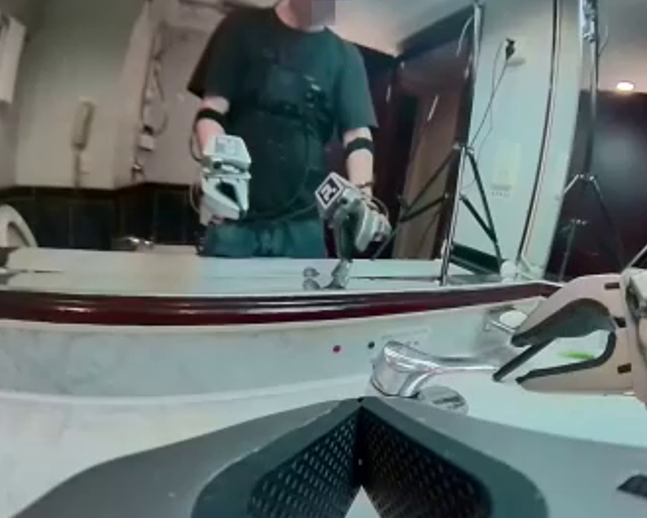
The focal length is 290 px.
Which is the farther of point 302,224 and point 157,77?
point 157,77

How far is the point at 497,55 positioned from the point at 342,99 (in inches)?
27.39

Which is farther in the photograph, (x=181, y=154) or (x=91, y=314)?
(x=181, y=154)

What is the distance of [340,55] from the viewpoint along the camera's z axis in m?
0.80

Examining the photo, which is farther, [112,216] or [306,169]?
[112,216]

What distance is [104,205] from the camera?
1.47m

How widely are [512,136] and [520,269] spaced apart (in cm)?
51.4

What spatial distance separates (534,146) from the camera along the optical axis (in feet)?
2.65

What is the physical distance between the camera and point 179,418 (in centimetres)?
29.8

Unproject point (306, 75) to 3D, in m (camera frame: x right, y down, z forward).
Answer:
(-0.059, -0.537, 0.784)

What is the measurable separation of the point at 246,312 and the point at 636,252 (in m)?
0.97

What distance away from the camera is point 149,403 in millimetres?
308

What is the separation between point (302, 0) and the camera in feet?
2.31

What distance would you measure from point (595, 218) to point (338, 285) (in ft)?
2.62

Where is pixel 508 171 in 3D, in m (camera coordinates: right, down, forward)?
(0.649, -0.310, 0.894)

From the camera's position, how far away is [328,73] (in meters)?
0.80

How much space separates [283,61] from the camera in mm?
756

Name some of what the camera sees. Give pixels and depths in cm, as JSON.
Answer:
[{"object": "faucet", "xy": [414, 373], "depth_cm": 27.6}]
